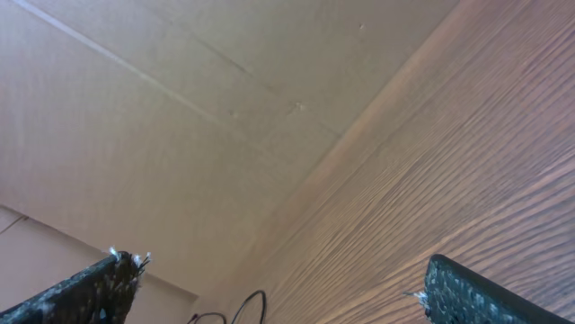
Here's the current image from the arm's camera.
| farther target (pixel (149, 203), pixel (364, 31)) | Pixel (149, 203). |
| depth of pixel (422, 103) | 16.6 inches. |
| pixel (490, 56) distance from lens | 13.6 inches. |
